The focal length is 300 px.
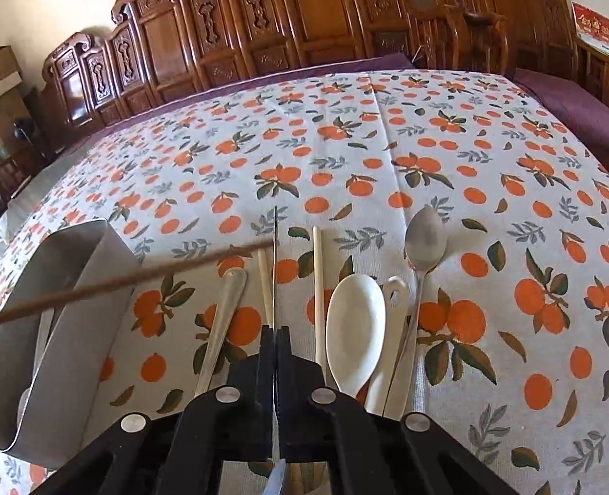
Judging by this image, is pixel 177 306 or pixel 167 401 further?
pixel 177 306

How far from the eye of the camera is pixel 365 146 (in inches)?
11.97

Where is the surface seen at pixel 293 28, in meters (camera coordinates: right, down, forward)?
(-0.018, -0.869, 0.959)

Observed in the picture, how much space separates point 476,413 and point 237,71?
4.370 ft

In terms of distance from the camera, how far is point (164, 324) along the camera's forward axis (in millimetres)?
195

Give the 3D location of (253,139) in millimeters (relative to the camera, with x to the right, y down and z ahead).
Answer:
(-63, -140, 369)

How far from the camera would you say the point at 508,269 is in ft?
0.564

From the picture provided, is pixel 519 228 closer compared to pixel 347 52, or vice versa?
pixel 519 228

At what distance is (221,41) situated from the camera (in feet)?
3.344

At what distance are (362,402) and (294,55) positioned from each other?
123.0 centimetres

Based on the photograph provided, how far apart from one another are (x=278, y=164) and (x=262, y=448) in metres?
0.285

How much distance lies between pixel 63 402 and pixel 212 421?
15.7cm

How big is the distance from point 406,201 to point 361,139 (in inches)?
4.67

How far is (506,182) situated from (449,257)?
119 millimetres

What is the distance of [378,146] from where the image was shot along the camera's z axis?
0.301 metres

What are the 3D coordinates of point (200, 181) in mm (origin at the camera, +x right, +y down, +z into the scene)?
(-117, -77, 324)

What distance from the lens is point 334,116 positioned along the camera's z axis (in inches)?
14.66

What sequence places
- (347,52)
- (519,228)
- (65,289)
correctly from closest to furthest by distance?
(519,228) → (65,289) → (347,52)

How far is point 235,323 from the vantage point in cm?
18.6

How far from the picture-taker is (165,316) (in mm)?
200

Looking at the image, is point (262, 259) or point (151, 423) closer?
point (151, 423)

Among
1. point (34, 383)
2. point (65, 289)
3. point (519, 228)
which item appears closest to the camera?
point (34, 383)

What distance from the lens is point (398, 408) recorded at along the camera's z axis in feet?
0.431
